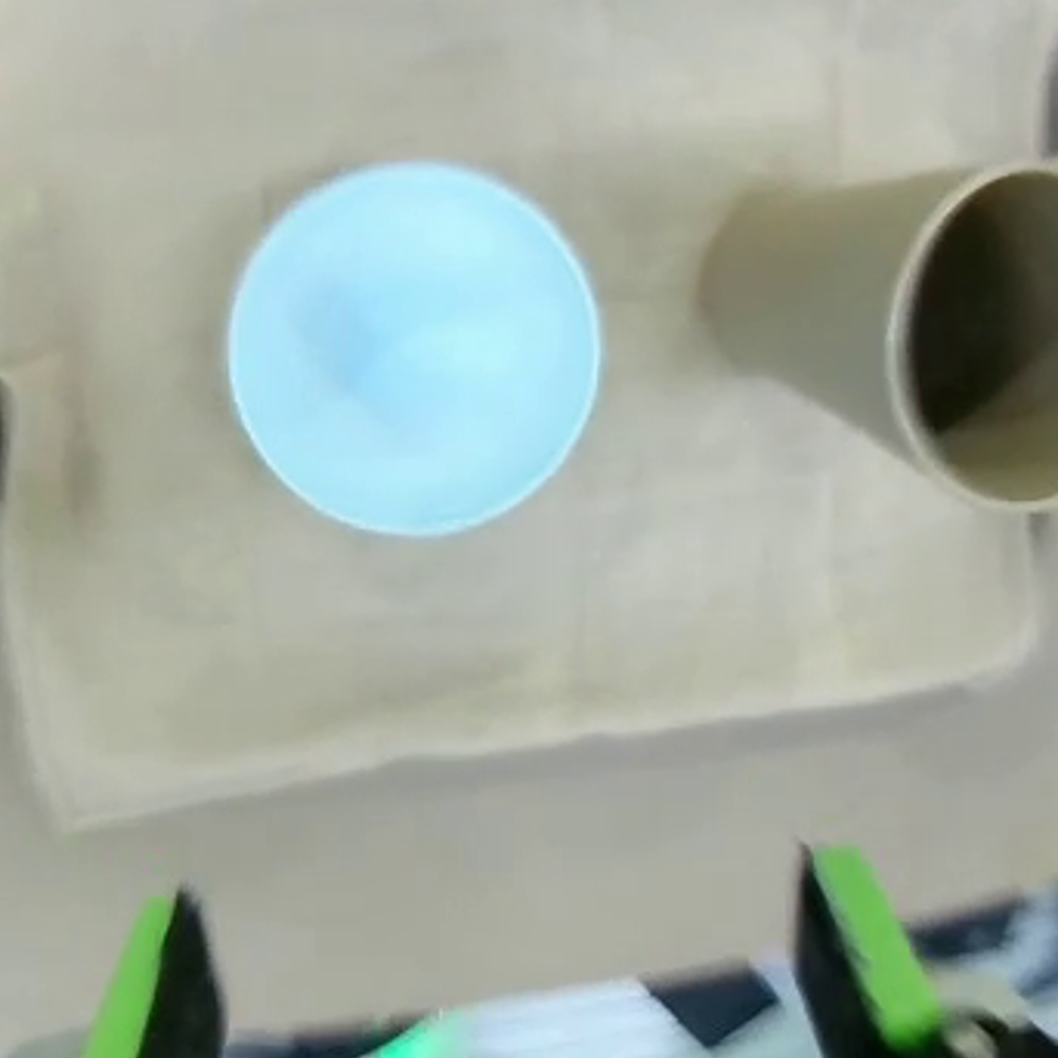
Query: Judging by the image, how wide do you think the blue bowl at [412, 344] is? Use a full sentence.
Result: A gripper closing on the blue bowl at [412, 344] needs an opening of about 11.7cm.
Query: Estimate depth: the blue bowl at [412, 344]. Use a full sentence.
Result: The camera sees the blue bowl at [412, 344] at a depth of 36.4cm.
